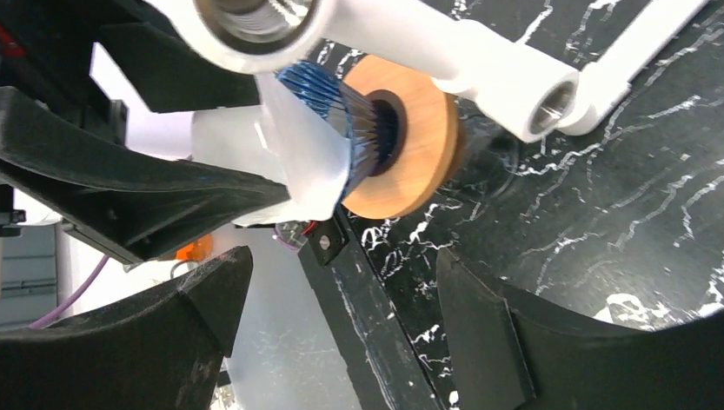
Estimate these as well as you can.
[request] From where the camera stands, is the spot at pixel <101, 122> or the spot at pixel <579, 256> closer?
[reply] The spot at pixel <101, 122> is closer to the camera.
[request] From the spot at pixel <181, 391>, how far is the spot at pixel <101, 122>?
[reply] My estimate is 14.5 cm.
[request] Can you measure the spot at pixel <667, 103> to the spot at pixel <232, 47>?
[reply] Straight line: 29.9 cm.
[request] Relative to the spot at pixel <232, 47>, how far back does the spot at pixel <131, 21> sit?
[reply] The spot at pixel <131, 21> is 8.5 cm farther back.
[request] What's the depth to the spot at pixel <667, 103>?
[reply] Estimated at 25.9 cm.
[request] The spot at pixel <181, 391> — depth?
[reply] Maybe 9.0 cm.
